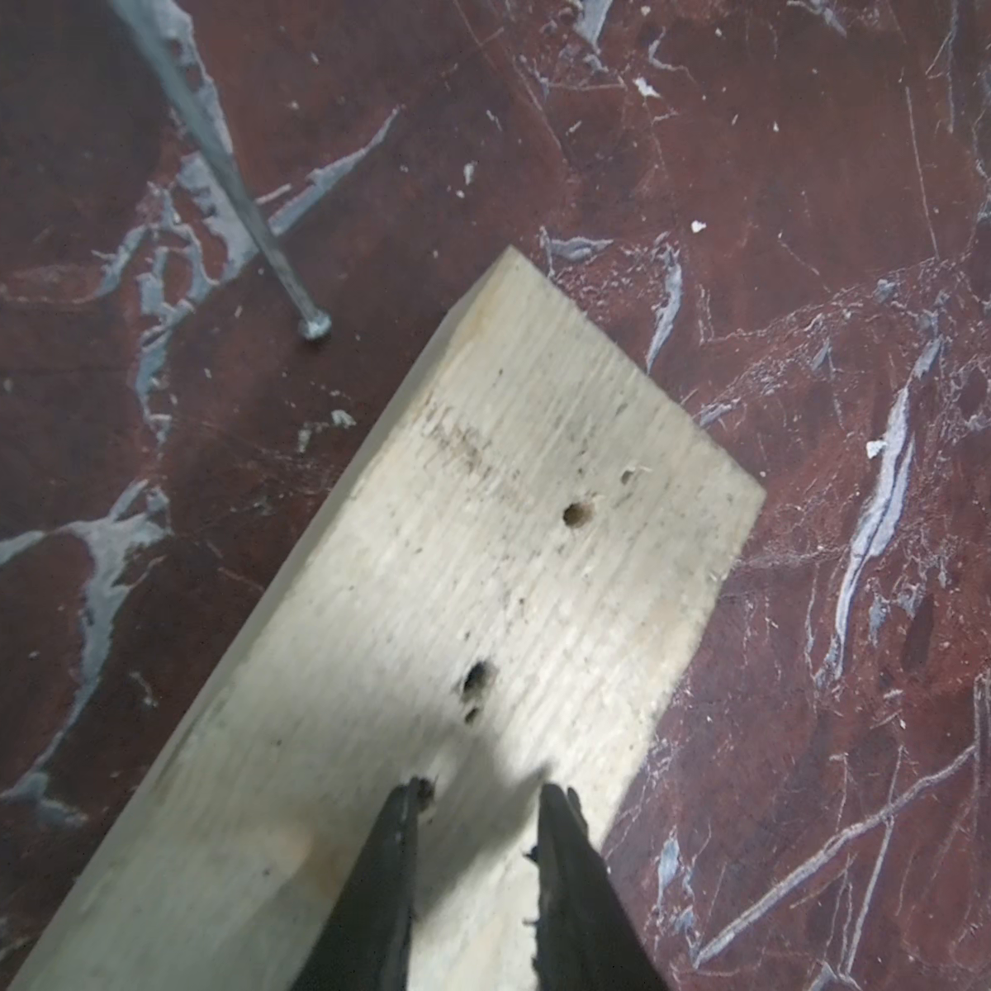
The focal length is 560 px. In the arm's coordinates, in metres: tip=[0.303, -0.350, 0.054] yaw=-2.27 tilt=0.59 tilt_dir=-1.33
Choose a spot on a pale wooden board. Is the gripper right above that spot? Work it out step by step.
Pale wooden board: pixel (440, 572)
Spot straight below the gripper: (462, 788)
Gap right in the image: about -0.003 m
Gap up in the image: about 0.036 m
Image right, in the arm's axes = (cos(yaw), sin(yaw)) = (cos(-2.27), sin(-2.27)) = (-0.644, -0.765)
Image up, in the arm's axes = (-sin(yaw), cos(yaw)) = (0.765, -0.644)
Move = gap right * image right + gap up * image up = -0.003 * (-0.644, -0.765) + 0.036 * (0.765, -0.644) = (0.029, -0.021) m
Target = tip + move = (0.303, -0.350) + (0.029, -0.021) = (0.332, -0.371) m
Distance to move = sqrt(0.029^2 + (-0.021)^2) = 0.036 m
Lined up (within 0.02 m)? 0.036 >= 0.02, so no
